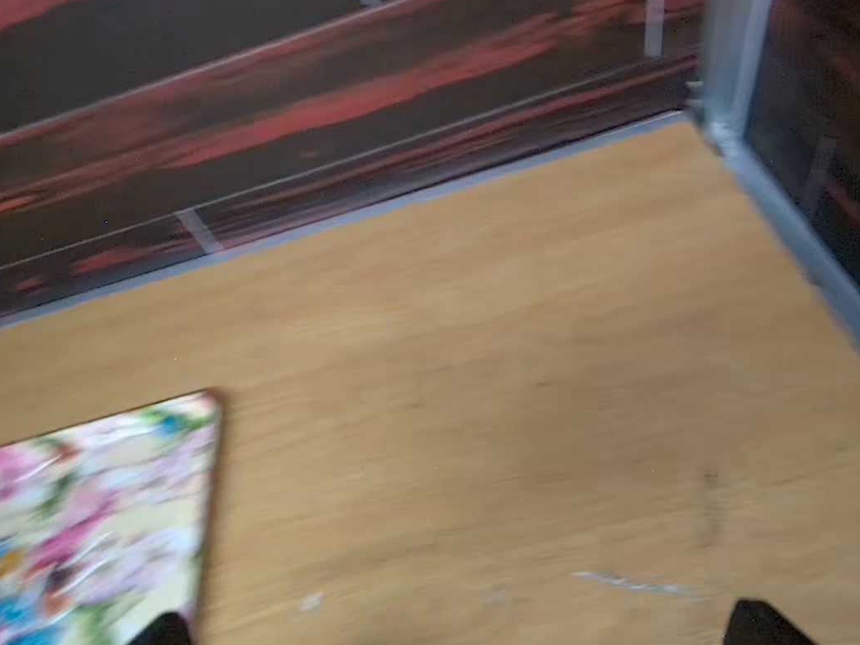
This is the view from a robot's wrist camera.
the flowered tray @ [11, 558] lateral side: Left.
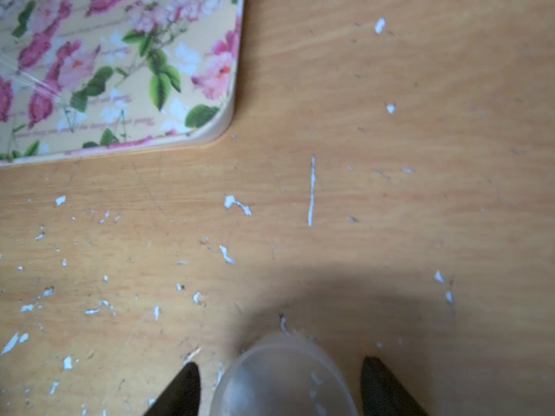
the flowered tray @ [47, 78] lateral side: Left.
